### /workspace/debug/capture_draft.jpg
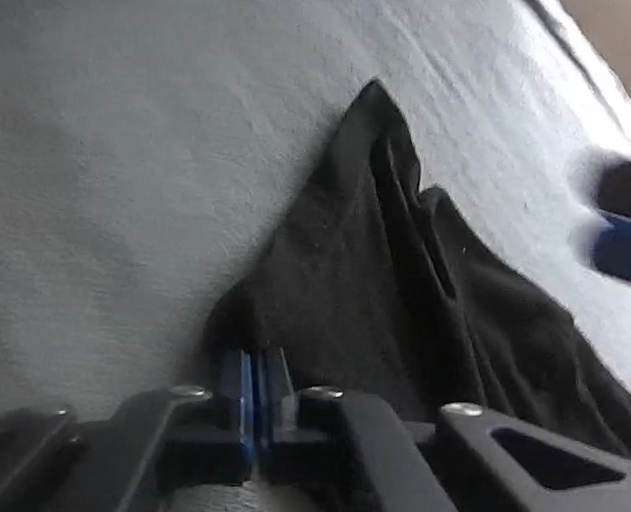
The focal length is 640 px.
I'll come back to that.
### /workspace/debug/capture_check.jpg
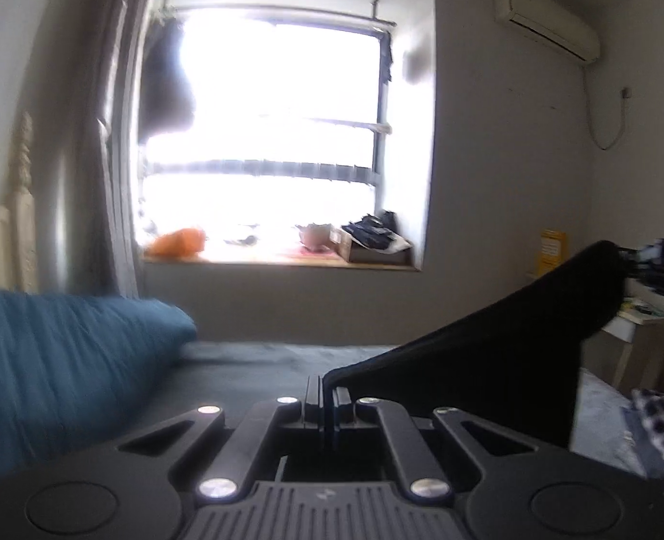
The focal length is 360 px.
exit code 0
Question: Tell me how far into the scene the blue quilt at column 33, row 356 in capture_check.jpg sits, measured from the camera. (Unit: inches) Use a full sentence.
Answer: The distance between the lens and the blue quilt at column 33, row 356 in capture_check.jpg is 18.8 inches.

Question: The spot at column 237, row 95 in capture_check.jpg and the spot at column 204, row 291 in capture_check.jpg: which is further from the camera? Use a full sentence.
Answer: Between the spot at column 237, row 95 in capture_check.jpg and the spot at column 204, row 291 in capture_check.jpg, the object deeper in the scene is the spot at column 237, row 95 in capture_check.jpg.

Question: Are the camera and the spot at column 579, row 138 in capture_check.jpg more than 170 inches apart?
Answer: no

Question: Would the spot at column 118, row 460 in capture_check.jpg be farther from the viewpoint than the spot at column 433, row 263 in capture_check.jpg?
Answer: no

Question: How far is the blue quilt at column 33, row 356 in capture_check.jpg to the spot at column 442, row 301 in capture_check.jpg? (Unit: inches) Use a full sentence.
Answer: In the real scene, the blue quilt at column 33, row 356 in capture_check.jpg and the spot at column 442, row 301 in capture_check.jpg are separated by 70.6 inches, point to point.

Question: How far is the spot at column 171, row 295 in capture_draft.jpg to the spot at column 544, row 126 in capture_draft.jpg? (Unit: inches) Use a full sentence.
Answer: The distance from the spot at column 171, row 295 in capture_draft.jpg to the spot at column 544, row 126 in capture_draft.jpg is 14.5 inches.

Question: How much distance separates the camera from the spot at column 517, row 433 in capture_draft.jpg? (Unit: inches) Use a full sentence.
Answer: The camera is separated from the spot at column 517, row 433 in capture_draft.jpg by 3.6 inches.

